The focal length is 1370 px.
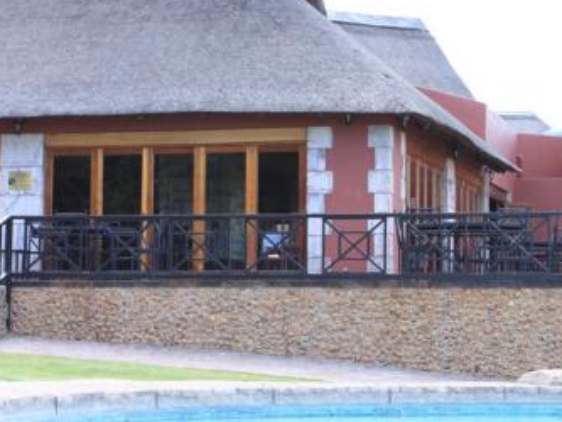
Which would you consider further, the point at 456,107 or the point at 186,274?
the point at 456,107

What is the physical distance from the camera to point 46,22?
66.8 feet

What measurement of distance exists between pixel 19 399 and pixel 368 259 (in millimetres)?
6941

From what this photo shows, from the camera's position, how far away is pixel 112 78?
1859 centimetres

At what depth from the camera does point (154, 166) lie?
18806mm

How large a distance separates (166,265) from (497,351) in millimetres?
4692

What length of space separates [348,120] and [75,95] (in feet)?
12.1

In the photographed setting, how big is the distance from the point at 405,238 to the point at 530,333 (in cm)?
209

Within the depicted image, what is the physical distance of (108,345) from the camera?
1635cm

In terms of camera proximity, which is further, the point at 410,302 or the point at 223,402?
the point at 410,302

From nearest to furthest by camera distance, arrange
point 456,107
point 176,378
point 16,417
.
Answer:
point 16,417 → point 176,378 → point 456,107

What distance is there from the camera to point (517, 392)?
11.5 m

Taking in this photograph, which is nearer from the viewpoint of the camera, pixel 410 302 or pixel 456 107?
pixel 410 302

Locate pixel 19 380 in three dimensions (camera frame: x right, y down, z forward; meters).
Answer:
(-2.36, 1.53, 12.47)

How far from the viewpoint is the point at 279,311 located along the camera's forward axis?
1585 centimetres

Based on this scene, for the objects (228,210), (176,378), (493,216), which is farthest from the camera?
(228,210)

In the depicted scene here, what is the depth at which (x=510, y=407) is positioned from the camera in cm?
1142

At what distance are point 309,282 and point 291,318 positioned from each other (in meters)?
0.46

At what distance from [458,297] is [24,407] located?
6641 millimetres

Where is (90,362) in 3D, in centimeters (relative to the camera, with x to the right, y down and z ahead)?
(-198, 157, 1433)

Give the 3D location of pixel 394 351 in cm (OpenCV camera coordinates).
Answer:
(127, 158, 1536)

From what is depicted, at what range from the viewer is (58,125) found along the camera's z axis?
18937 mm

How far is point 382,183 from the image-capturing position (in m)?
17.8
